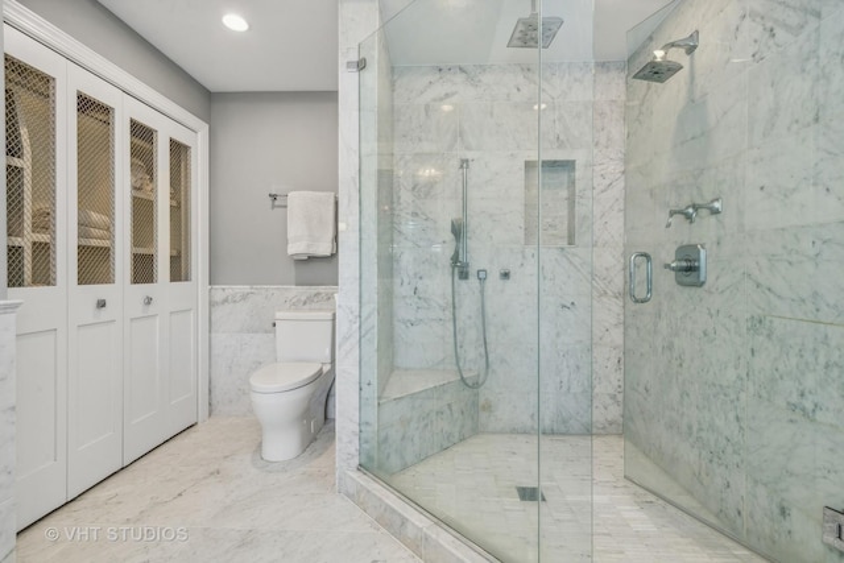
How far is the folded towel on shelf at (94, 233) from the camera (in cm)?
199.2
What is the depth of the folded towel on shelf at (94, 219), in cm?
200.0
